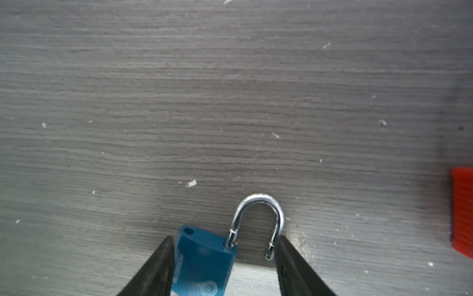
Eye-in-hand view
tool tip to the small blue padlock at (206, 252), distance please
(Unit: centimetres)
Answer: 1 centimetre
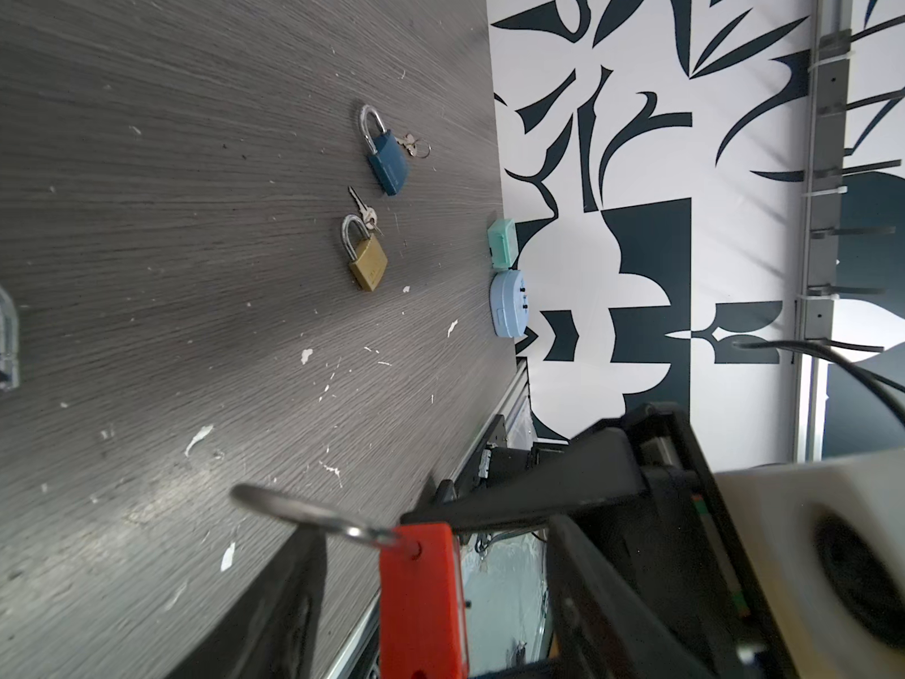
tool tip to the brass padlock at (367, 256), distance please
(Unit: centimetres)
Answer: 22 centimetres
